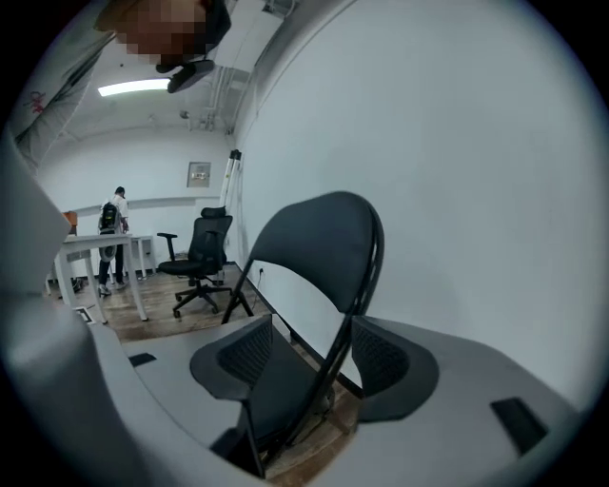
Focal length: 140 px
From the camera's point of view, which is nearer: point x=269, y=199 or the office chair at x=195, y=256? point x=269, y=199
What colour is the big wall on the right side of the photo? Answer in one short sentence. The wall is white.
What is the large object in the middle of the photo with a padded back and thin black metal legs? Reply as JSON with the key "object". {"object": "folding chair"}
Please give distance of point x=269, y=199 from the office chair at x=195, y=256. Give it in m. 1.16 m
Given point x=367, y=147 and point x=214, y=322, return the one closer to the camera. point x=367, y=147
What is the depth value of point x=206, y=236 (m)? 1.47 m
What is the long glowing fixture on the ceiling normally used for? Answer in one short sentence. It is used to light up the room.
